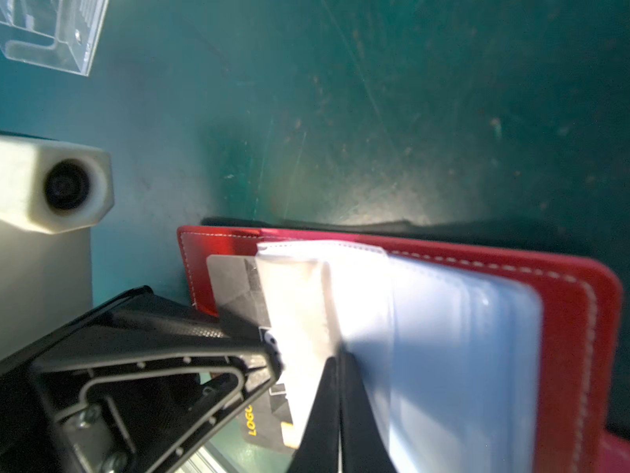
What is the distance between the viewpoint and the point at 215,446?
0.732 ft

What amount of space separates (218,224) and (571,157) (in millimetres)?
127

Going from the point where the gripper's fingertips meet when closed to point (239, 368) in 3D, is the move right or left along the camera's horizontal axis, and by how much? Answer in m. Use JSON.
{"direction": "left", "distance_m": 0.038}

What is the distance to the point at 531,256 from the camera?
0.058m

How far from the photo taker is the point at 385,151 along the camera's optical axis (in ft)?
0.237

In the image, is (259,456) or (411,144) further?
(259,456)

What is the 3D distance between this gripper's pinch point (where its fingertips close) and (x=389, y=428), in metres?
0.023

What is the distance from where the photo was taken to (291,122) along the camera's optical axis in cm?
8.9

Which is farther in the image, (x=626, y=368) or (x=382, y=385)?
(x=382, y=385)

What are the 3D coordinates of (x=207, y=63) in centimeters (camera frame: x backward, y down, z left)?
(-10.5, -6.3, 4.2)

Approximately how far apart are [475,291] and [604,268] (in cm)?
2.5

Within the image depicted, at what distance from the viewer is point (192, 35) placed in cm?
10.6

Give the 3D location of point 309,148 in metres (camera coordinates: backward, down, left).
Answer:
(-0.087, -0.027, 0.002)

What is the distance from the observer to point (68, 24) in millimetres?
162

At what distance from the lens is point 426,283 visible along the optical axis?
72 mm

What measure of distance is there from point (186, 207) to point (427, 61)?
0.416ft

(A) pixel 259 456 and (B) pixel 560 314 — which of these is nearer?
(B) pixel 560 314

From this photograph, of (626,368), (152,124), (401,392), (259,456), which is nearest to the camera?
(626,368)

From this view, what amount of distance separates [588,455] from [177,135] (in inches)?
6.91

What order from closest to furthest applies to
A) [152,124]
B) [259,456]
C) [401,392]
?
1. [401,392]
2. [152,124]
3. [259,456]

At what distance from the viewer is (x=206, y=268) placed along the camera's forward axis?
0.136 meters

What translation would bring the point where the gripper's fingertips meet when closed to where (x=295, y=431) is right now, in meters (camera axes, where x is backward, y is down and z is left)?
(-0.017, 0.028, 0.015)

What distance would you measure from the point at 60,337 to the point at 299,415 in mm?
99

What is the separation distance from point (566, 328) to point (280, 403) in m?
0.101

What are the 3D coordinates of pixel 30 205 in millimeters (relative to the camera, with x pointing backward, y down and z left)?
(-90, -9, 90)

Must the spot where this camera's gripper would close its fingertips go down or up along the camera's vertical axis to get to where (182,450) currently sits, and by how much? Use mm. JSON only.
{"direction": "down", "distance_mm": 38}

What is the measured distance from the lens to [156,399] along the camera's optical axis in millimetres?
125
